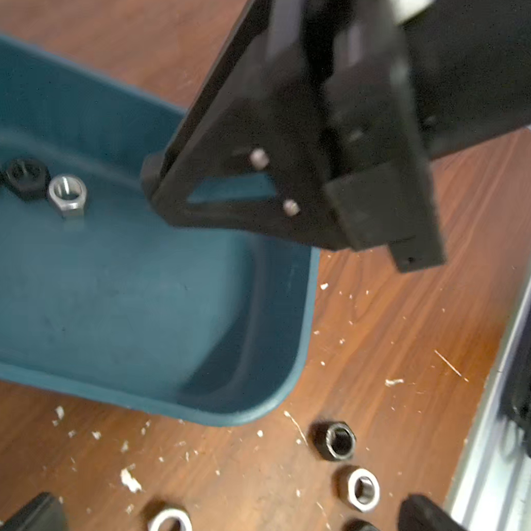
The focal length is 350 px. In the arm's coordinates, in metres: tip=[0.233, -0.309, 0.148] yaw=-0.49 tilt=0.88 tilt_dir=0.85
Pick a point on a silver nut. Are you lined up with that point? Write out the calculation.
Silver nut: at (66, 188)
Going straight down, the gripper lands at: (169, 476)
Error right in the picture ~ -0.082 m
Error up in the picture ~ 0.171 m
Picture right, in the arm's axes = (cos(yaw), sin(yaw)) = (cos(-0.49), sin(-0.49)) = (0.882, -0.471)
Picture up, in the arm's axes = (-sin(yaw), cos(yaw)) = (0.471, 0.882)
Move = error right * picture right + error up * picture up = -0.082 * (0.882, -0.471) + 0.171 * (0.471, 0.882) = (0.008, 0.189) m
Goal = tip + move = (0.233, -0.309) + (0.008, 0.189) = (0.241, -0.120) m
Distance to move = sqrt(0.008**2 + 0.189**2) = 0.189 m
Lined up (within 0.02 m)? 0.189 >= 0.02, so no
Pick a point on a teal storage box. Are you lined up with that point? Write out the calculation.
Teal storage box: at (118, 308)
Going straight down, the gripper lands at: (169, 476)
Error right in the picture ~ -0.040 m
Error up in the picture ~ 0.096 m
Picture right, in the arm's axes = (cos(yaw), sin(yaw)) = (cos(-0.49), sin(-0.49)) = (0.882, -0.471)
Picture up, in the arm's axes = (-sin(yaw), cos(yaw)) = (0.471, 0.882)
Move = error right * picture right + error up * picture up = -0.040 * (0.882, -0.471) + 0.096 * (0.471, 0.882) = (0.010, 0.104) m
Goal = tip + move = (0.233, -0.309) + (0.010, 0.104) = (0.243, -0.205) m
Distance to move = sqrt(0.010**2 + 0.104**2) = 0.104 m
Lined up (within 0.02 m)? 0.104 >= 0.02, so no
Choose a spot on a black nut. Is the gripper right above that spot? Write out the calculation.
Black nut: at (28, 177)
Going straight down, the gripper lands at: (169, 476)
Error right in the picture ~ -0.106 m
Error up in the picture ~ 0.171 m
Picture right, in the arm's axes = (cos(yaw), sin(yaw)) = (cos(-0.49), sin(-0.49)) = (0.882, -0.471)
Picture up, in the arm's axes = (-sin(yaw), cos(yaw)) = (0.471, 0.882)
Move = error right * picture right + error up * picture up = -0.106 * (0.882, -0.471) + 0.171 * (0.471, 0.882) = (-0.013, 0.201) m
Goal = tip + move = (0.233, -0.309) + (-0.013, 0.201) = (0.220, -0.108) m
Distance to move = sqrt((-0.013)**2 + 0.201**2) = 0.201 m
Lined up (within 0.02 m)? 0.201 >= 0.02, so no
